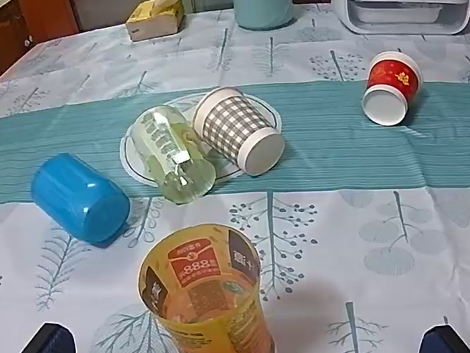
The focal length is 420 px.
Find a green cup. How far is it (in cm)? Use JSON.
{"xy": [173, 154], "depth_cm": 49.4}
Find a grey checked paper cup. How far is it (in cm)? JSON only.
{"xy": [238, 133], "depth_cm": 51.5}
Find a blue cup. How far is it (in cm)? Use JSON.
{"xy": [79, 198], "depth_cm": 46.2}
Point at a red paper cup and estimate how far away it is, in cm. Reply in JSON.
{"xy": [393, 87], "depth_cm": 54.9}
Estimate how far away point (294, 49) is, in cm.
81.5
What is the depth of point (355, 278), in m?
0.42
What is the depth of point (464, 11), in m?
0.78
